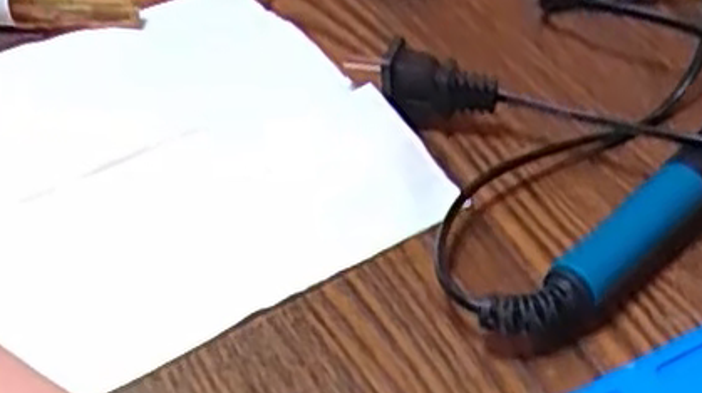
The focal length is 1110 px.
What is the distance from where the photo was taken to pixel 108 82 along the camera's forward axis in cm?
43.5

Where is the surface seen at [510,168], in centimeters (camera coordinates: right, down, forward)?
(5.3, -0.9, 36.6)

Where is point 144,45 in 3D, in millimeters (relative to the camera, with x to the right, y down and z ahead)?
(-79, -58, 442)

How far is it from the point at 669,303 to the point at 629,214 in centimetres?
3.0

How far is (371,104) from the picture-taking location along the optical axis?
38.2 centimetres

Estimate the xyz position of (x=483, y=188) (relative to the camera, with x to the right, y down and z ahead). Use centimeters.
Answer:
(4.3, -0.3, 36.0)

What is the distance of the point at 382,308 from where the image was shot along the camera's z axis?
1.083ft

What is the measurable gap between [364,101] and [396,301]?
0.275ft

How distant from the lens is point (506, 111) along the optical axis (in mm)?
387

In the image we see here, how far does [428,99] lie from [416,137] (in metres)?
0.016

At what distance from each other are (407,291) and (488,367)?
3.6 cm

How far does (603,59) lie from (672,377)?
165mm

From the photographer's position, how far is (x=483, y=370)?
313mm

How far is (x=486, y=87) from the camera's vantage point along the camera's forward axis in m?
0.379

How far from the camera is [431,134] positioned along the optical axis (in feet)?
1.266

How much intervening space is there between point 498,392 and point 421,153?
0.097m

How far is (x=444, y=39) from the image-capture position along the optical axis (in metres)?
0.453

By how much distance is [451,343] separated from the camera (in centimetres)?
32.1
